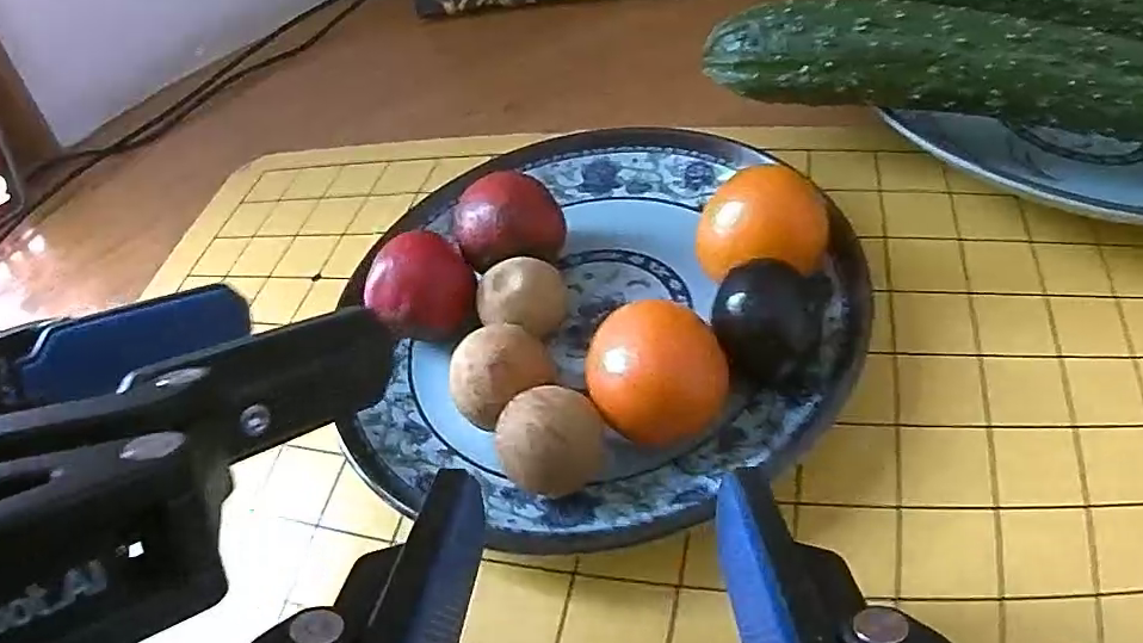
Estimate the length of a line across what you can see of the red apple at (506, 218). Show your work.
Real span ≈ 3.1 cm
Opposite edges: (452, 224), (562, 213)
Span in the image = √((562 - 452)² + (224 - 213)²) = 111 px
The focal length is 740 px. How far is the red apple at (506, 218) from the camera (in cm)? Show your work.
Distance from the camera = focal length · real span / span in the image = 740 · 3.1 / 111 = 20.7 cm
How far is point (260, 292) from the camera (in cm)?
24.6
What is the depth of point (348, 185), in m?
0.282
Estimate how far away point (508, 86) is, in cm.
32.2
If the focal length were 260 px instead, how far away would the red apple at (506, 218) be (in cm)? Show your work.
Distance from the camera = focal length · real span / span in the image = 260 · 3.1 / 111 = 7.3 cm
